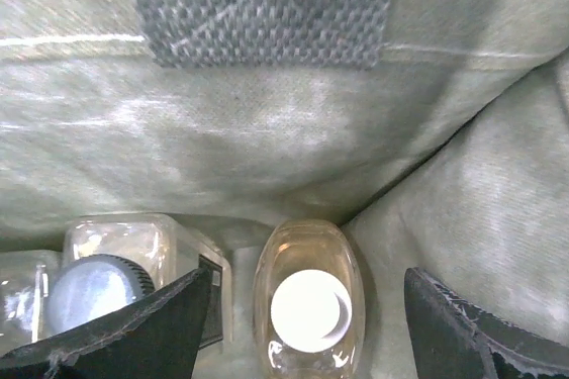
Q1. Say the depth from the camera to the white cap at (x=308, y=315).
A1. Maybe 14.8 cm.

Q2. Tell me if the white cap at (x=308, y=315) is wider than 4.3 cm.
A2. no

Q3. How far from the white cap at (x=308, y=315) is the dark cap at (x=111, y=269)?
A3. I'd say 7.5 cm.

